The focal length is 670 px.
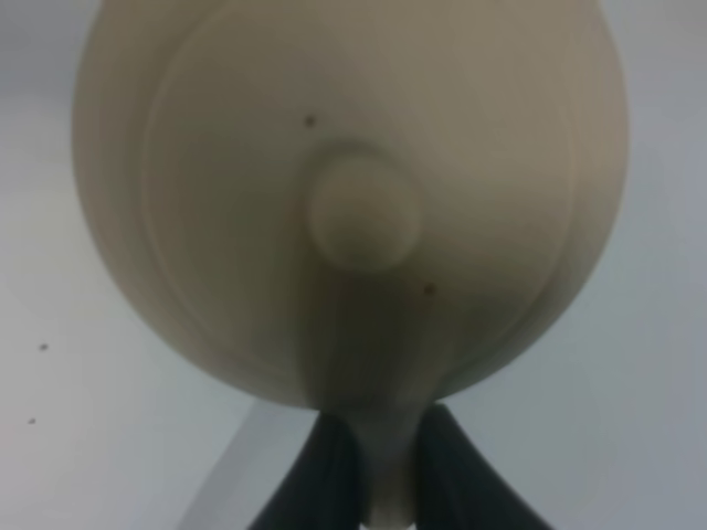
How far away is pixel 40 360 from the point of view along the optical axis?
29.9 centimetres

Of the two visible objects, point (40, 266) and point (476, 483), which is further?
point (40, 266)

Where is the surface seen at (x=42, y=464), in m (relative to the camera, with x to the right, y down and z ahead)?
(-0.158, 0.100, 0.343)

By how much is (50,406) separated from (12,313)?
0.072 m

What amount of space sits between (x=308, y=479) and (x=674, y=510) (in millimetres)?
372

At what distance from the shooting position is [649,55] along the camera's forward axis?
297 mm

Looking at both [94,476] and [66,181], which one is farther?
[94,476]

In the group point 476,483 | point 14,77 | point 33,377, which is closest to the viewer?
point 476,483

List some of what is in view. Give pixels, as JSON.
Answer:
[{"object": "brown teapot", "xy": [350, 198]}]

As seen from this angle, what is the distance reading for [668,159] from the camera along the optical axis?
31.3 cm

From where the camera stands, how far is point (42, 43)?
19.9 centimetres

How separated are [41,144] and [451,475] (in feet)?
0.613

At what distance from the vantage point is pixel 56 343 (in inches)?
11.75

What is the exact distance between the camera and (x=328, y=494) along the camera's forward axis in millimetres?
88

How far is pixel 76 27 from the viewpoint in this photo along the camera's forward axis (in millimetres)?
203

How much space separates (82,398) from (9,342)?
66 millimetres

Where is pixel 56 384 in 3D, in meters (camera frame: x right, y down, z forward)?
(-0.139, 0.055, 0.316)

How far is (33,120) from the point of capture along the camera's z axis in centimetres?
21.3
